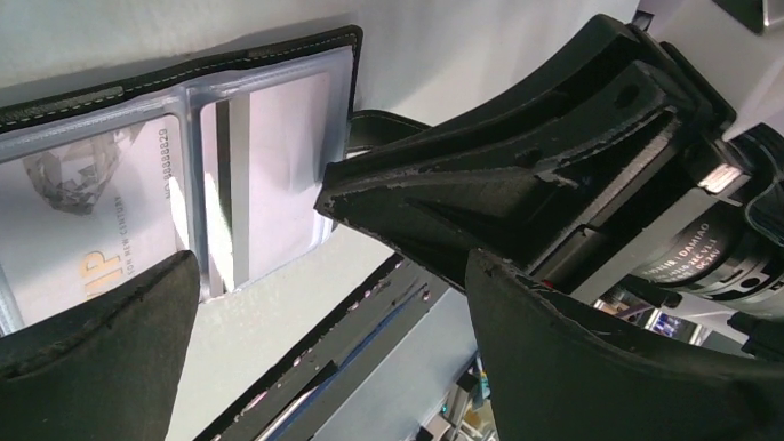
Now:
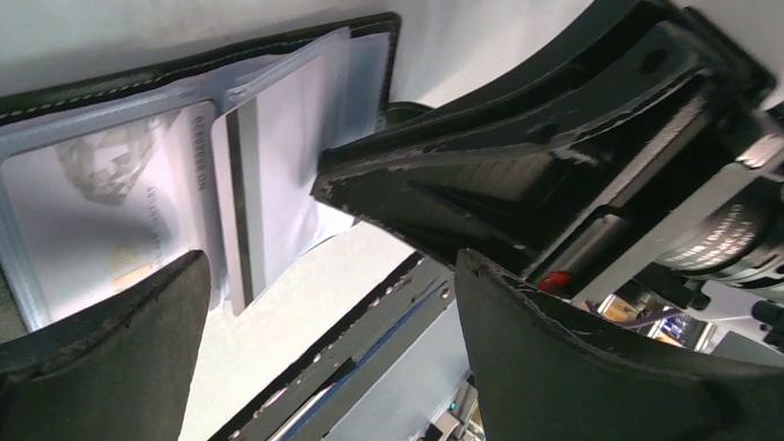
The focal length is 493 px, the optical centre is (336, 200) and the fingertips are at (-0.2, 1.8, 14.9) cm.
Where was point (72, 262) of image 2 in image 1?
[42, 269]
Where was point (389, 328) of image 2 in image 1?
[370, 331]
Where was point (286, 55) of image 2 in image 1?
[249, 70]
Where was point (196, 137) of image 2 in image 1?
[161, 148]
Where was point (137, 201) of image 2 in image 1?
[105, 210]
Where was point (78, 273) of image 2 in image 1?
[48, 280]
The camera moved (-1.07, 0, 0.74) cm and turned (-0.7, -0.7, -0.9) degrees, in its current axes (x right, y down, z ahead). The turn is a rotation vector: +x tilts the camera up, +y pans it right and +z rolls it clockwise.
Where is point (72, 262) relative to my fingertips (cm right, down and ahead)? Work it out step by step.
Same point in image 1: (42, 269)
Lens distortion: small, but there's too little parallax to triangulate reliably
Depth ≈ 13.0 cm
Right of the camera = (x - centre x) * depth / focal length = (72 - 336) * 13.0 / 493 = -7.0 cm
Down from the camera = (y - centre y) * depth / focal length = (262 - 200) * 13.0 / 493 = 1.6 cm
Offset = (right, down, depth) - fingertips = (-7.0, 1.6, 13.0) - (-0.2, 1.8, 14.9) = (-6.8, -0.2, -1.9) cm
Is that point where the fingertips would close? no
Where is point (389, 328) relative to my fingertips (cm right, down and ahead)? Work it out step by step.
Same point in image 1: (370, 331)
Lens distortion: small
Without the rotation = (370, 331) rotated by (0.7, 0.7, 0.9) degrees = (374, 325)
Shift in x = 374 - 389 = -15 px
Pixels from centre = 374 - 336 = 38 px
Depth = (focal length * move right - pixels from centre * move ahead) / shift = (493 * (-1.07) - 38 * 0.74) / (-15) = (-527.51 - 28.12) / (-15) = -555.63 / (-15) = 37.0 cm
Right of the camera = (x - centre x) * depth / focal length = (389 - 336) * 37.0 / 493 = 4.0 cm
Down from the camera = (y - centre y) * depth / focal length = (328 - 200) * 37.0 / 493 = 9.6 cm
Offset = (right, down, depth) - fingertips = (4.0, 9.6, 37.0) - (-0.2, 1.8, 14.9) = (4.2, 7.8, 22.1) cm
Is that point where the fingertips would close? no
